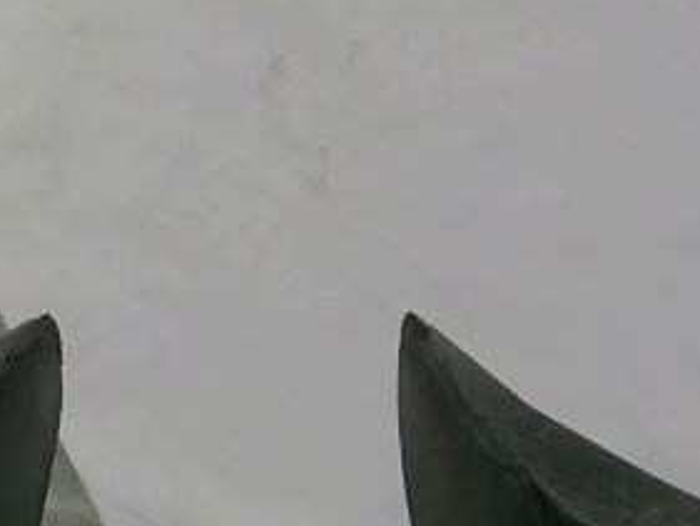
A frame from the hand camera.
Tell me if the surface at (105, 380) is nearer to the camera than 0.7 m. yes
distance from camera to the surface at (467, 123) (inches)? about 12.1 in
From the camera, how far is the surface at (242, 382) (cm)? about 30.6 cm
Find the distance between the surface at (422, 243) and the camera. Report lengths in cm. about 30.6 cm
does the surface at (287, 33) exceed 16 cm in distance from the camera yes
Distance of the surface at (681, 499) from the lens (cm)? about 8.8 cm
